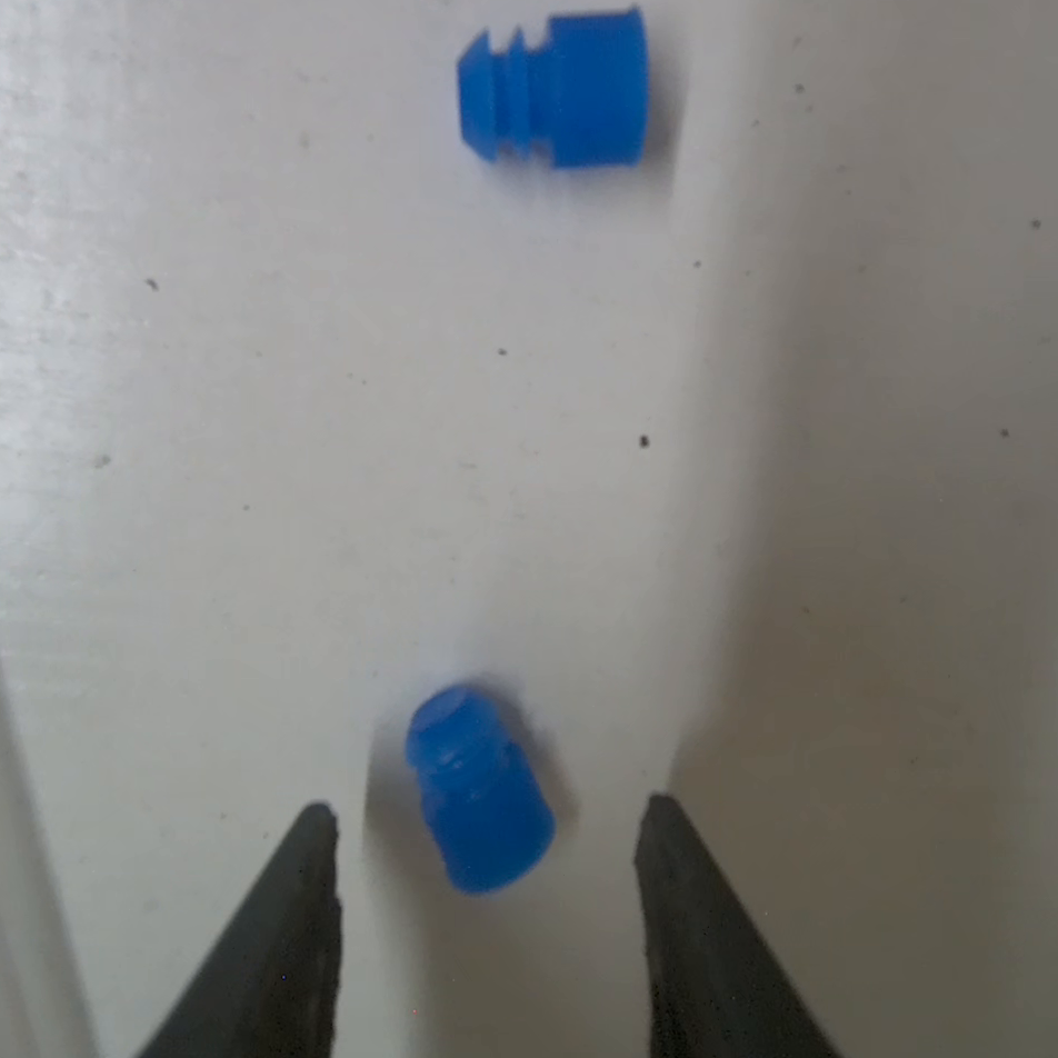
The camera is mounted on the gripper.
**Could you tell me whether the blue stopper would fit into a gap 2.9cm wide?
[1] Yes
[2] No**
[1] Yes

